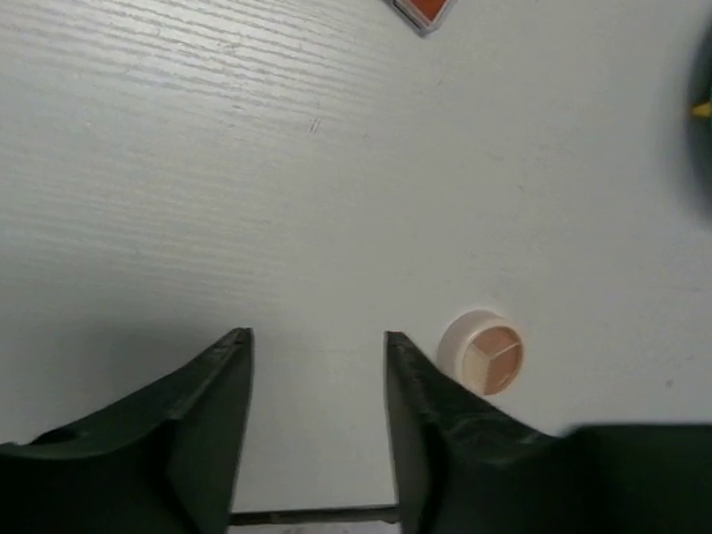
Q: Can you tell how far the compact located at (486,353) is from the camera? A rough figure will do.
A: About 30 cm.
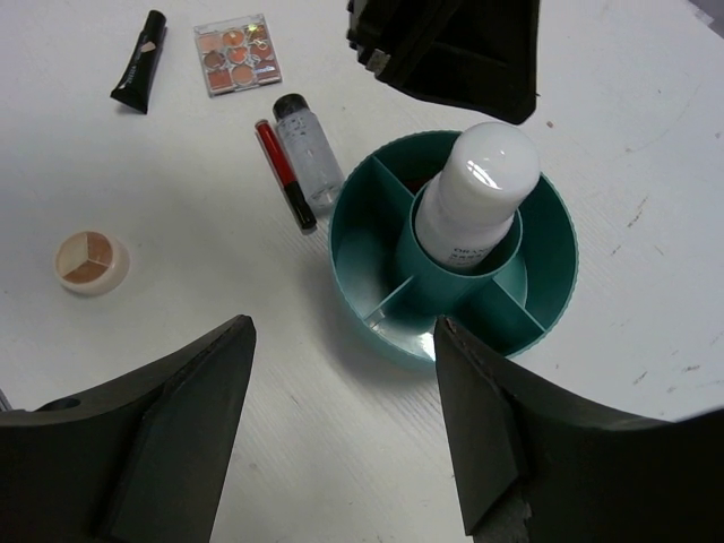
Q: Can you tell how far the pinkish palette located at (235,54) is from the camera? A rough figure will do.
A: About 40 cm.
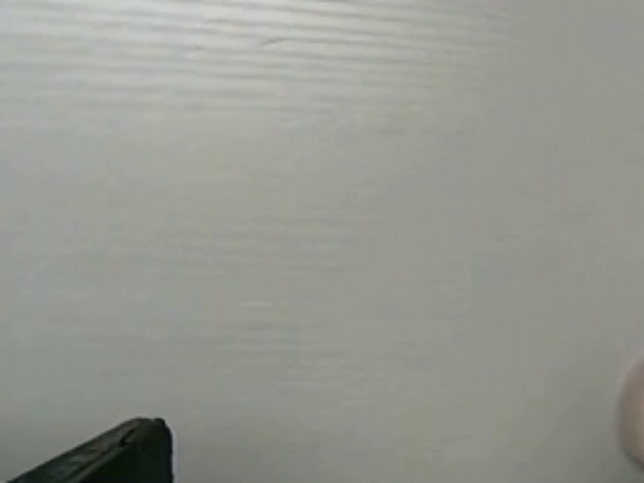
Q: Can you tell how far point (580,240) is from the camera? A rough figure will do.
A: About 34 cm.
